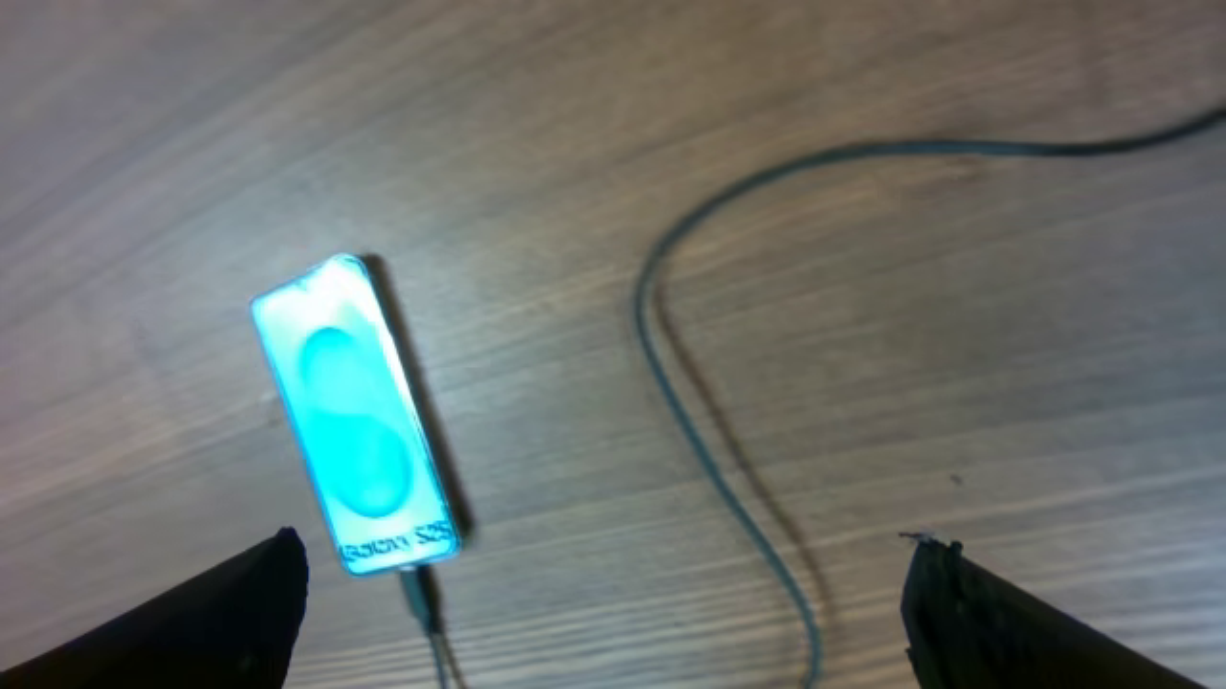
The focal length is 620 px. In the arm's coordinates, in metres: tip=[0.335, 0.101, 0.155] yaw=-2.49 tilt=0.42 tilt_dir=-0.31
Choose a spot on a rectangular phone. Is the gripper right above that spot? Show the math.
Rectangular phone: at (320, 324)
Going straight down, the gripper lands at: (709, 394)
Gap right in the picture: about -0.181 m
Gap up in the picture: about 0.026 m
Picture right, in the arm's axes = (cos(yaw), sin(yaw)) = (cos(-2.49), sin(-2.49)) = (-0.795, -0.606)
Picture up, in the arm's axes = (-sin(yaw), cos(yaw)) = (0.606, -0.795)
Move = gap right * picture right + gap up * picture up = -0.181 * (-0.795, -0.606) + 0.026 * (0.606, -0.795) = (0.160, 0.089) m
Goal = tip + move = (0.335, 0.101) + (0.160, 0.089) = (0.495, 0.190) m
Distance to move = sqrt(0.160^2 + 0.089^2) = 0.183 m
Lined up (within 0.02 m)? 0.183 >= 0.02, so no
